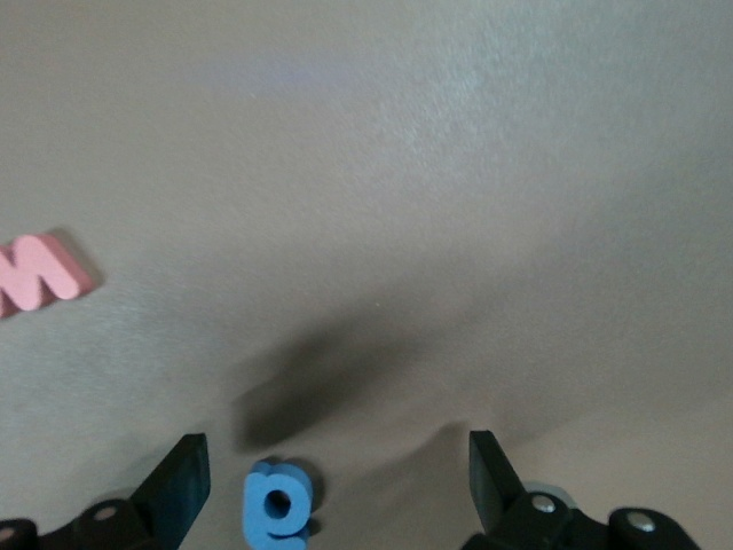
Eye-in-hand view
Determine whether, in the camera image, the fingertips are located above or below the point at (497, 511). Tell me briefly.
In the camera image, the fingertips are above the point at (497, 511).

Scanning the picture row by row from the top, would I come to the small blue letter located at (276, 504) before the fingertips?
No.

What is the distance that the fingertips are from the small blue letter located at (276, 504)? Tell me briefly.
Around 3.4 cm, I'd say.

